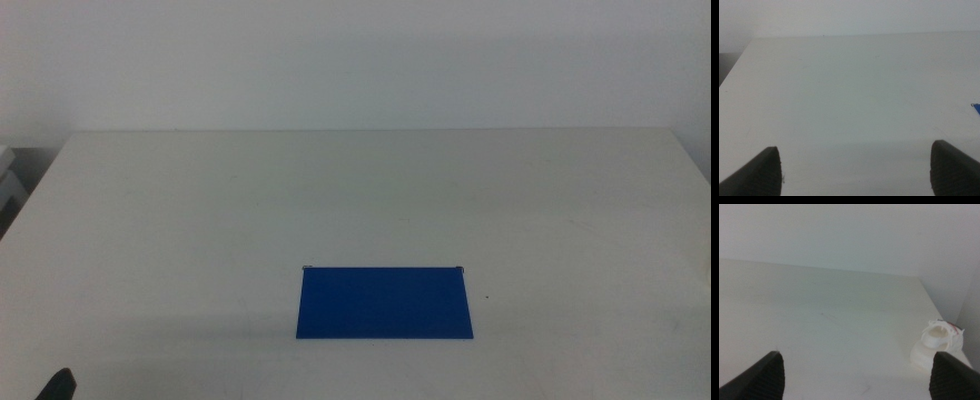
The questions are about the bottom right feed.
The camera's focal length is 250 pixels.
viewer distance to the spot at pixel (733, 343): 0.364m
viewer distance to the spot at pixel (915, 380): 0.335m
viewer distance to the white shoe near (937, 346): 0.357m
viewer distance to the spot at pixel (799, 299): 0.503m
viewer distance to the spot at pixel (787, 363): 0.338m
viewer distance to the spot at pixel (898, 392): 0.314m
